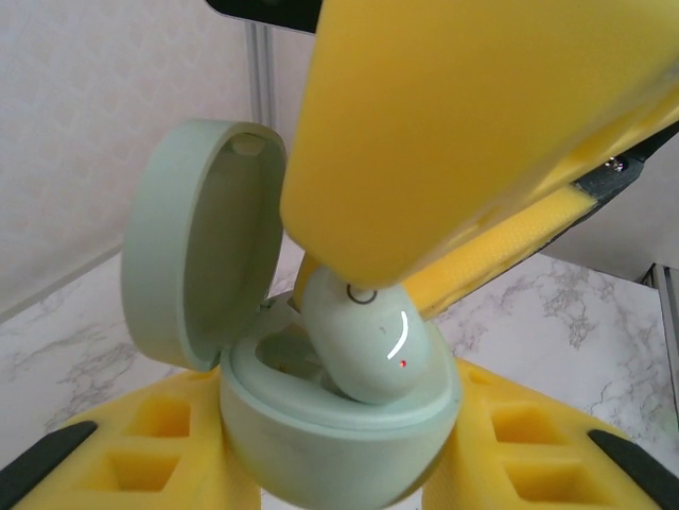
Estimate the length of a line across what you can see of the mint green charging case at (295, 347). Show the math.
Physical size ≈ 5.7 cm
Edges: (147, 167), (412, 490)
Apparent size = sqrt((412 - 147)^2 + (490 - 167)^2) = 418 px
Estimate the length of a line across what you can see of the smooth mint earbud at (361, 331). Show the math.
Physical size ≈ 1.5 cm
Edges: (318, 353), (413, 306)
Apparent size = sqrt((413 - 318)^2 + (353 - 306)^2) = 106 px
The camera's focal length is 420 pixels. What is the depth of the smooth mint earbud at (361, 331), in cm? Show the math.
Distance = focal length * physical size / apparent size = 420 * 1.5 / 106 = 5.9 cm
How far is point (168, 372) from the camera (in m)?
0.435
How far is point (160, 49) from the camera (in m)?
0.585
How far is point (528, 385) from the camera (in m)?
0.445
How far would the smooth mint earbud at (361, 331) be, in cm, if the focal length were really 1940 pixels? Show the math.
Distance = focal length * physical size / apparent size = 1940 * 1.5 / 106 = 27.5 cm
